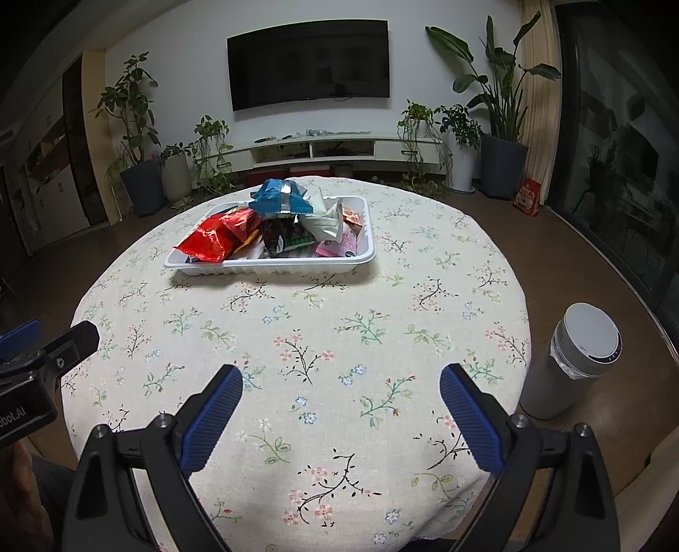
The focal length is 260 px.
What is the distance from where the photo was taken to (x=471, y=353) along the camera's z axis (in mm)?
207

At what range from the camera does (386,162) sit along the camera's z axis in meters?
1.934

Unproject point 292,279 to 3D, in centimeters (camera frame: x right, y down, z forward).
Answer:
(-5.6, -1.8, 29.8)

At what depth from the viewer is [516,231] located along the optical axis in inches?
56.93

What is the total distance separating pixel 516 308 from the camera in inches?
9.61

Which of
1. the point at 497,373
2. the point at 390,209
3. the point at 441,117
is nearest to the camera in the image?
the point at 497,373

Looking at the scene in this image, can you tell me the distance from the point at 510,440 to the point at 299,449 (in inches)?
5.32

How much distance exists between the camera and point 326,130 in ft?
6.290

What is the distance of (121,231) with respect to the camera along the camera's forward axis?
5.915 feet

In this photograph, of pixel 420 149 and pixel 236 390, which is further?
pixel 420 149

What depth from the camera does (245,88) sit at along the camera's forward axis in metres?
1.575

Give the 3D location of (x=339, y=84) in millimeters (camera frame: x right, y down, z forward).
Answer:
(-10, -1715, 1623)

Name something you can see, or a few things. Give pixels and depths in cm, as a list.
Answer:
- pink packet [340,246]: 31.2 cm
- red packet [217,240]: 28.0 cm
- cream tablecloth [297,340]: 23.0 cm
- blue packet [280,200]: 28.4 cm
- white tray [272,264]: 27.4 cm

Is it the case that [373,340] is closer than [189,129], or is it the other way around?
[373,340]

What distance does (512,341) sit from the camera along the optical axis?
0.212 meters

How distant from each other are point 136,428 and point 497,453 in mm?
246

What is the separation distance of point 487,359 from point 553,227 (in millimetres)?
2204

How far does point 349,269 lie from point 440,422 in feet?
0.639
